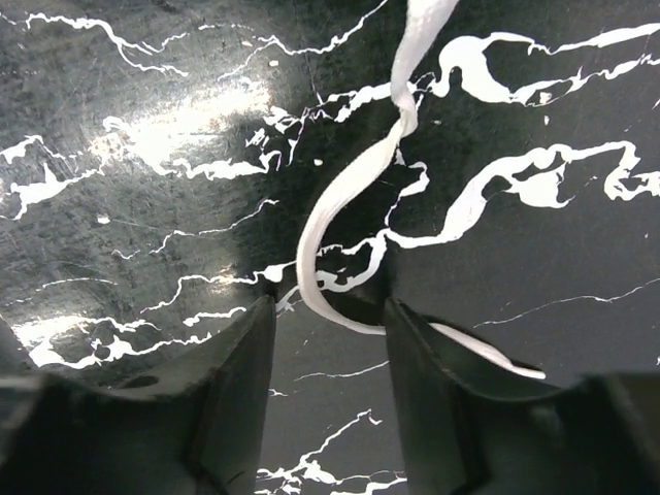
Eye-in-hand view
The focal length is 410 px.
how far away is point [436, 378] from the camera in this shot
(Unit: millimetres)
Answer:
77 millimetres.
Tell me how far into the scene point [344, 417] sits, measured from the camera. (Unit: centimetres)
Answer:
Point [344, 417] sits about 18.0 centimetres away.
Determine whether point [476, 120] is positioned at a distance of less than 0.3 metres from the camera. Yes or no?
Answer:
Yes
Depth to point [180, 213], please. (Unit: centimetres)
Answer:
The depth is 13.5 centimetres.
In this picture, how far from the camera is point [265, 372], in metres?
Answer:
Somewhere near 0.126 metres.
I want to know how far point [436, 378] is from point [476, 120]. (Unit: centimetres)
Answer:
approx 8.7 centimetres
